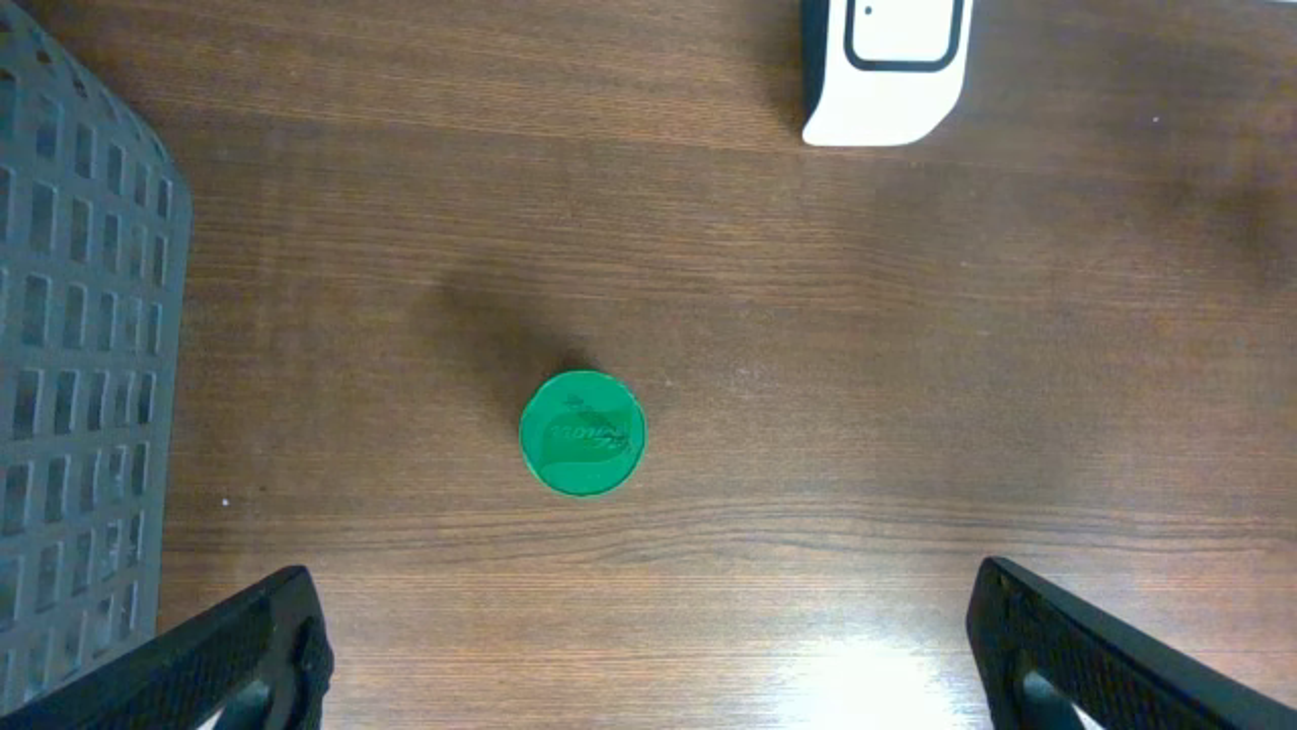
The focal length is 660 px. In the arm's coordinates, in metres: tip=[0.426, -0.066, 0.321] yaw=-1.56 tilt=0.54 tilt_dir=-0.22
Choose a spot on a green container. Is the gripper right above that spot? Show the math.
Green container: at (582, 432)
Where the gripper would land: (581, 462)
Offset right in the picture: about 0.000 m
Offset up in the picture: about 0.015 m
Picture right, in the arm's axes = (cos(yaw), sin(yaw)) = (cos(-1.56), sin(-1.56)) = (0.011, -1.000)
Picture up, in the arm's axes = (-sin(yaw), cos(yaw)) = (1.000, 0.011)
Move = offset right * picture right + offset up * picture up = 0.000 * (0.011, -1.000) + 0.015 * (1.000, 0.011) = (0.015, 0.000) m
Goal = tip + move = (0.426, -0.066) + (0.015, 0.000) = (0.441, -0.066) m
Length of the move = sqrt(0.015^2 + 0.000^2) = 0.015 m
Lined up (within 0.02 m)? 0.015 < 0.02, so yes
